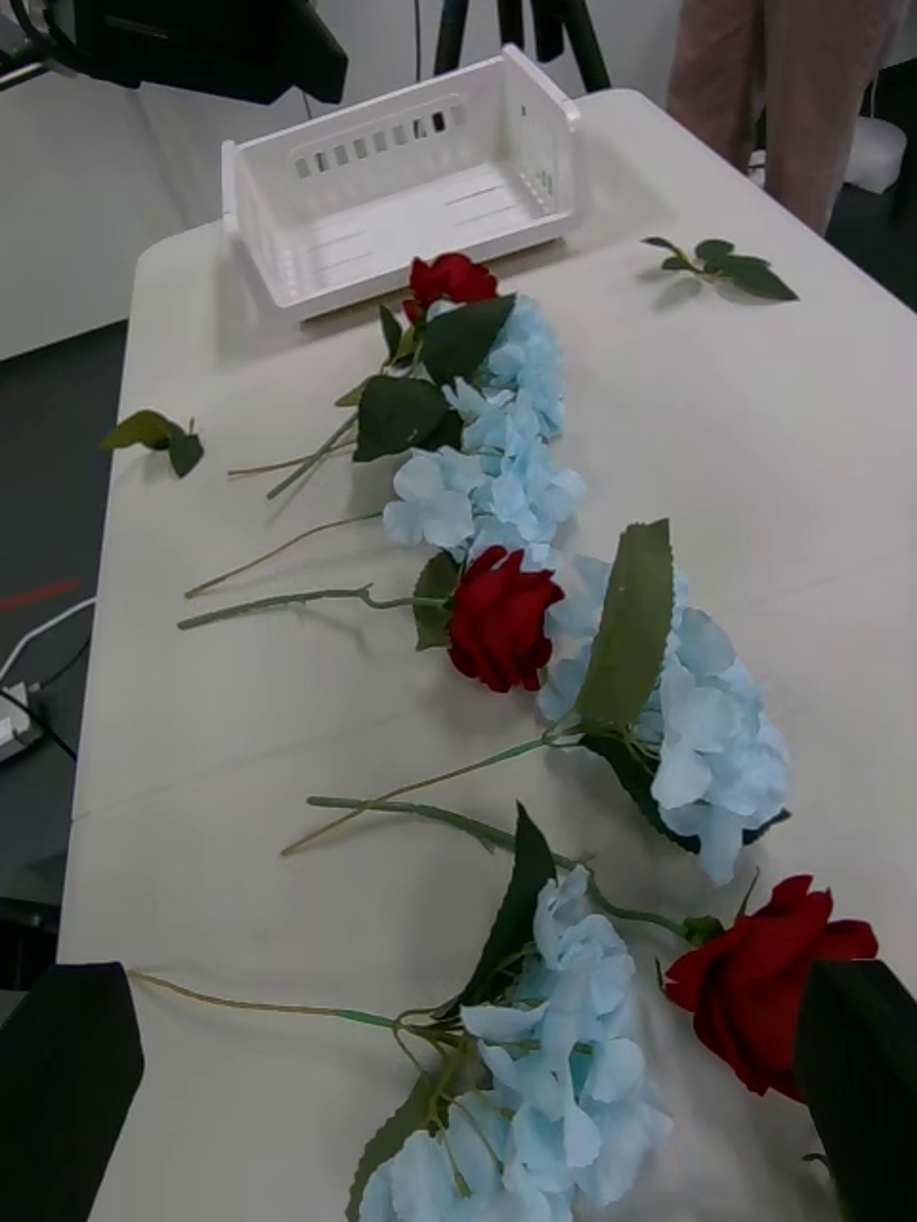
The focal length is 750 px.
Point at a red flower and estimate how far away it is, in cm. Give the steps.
Location: (767, 986)
Endpoints: (716, 1053), (853, 921)
Span in the image = sqrt((853 - 716)^2 + (1053 - 921)^2) = 190 px
Actual span: about 8.2 cm
Depth = focal length * actual span / span in the image = 750 * 8.2 / 190 = 32.4 cm
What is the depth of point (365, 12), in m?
2.01
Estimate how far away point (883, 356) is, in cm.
59.9
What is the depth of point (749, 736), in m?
0.33
